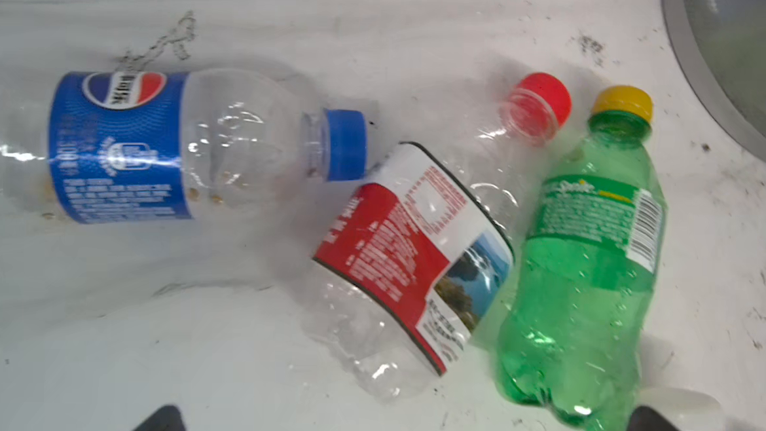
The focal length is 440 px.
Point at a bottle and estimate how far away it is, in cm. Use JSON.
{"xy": [567, 361], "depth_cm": 18.2}
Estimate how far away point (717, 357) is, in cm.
25.8
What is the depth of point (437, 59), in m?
0.26
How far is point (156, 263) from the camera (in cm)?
20.0
